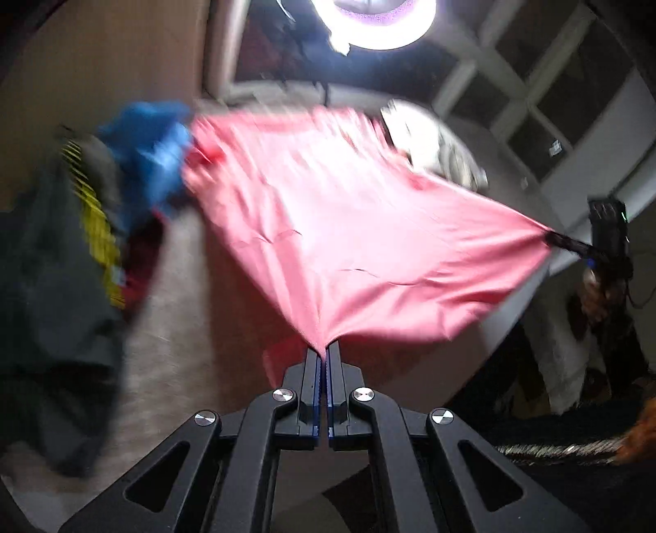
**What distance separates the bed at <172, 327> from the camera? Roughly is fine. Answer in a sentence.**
From the viewpoint of this photo, the bed at <172, 327> is 25 cm away.

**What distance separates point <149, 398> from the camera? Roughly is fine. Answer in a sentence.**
From the viewpoint of this photo, point <149, 398> is 21 cm away.

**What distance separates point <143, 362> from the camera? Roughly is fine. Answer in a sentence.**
From the viewpoint of this photo, point <143, 362> is 22 cm away.

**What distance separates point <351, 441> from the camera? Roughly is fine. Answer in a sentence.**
From the viewpoint of this photo, point <351, 441> is 7 cm away.

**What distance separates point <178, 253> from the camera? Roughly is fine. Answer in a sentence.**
From the viewpoint of this photo, point <178, 253> is 30 cm away.

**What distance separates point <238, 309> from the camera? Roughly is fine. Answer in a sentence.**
From the viewpoint of this photo, point <238, 309> is 30 cm away.

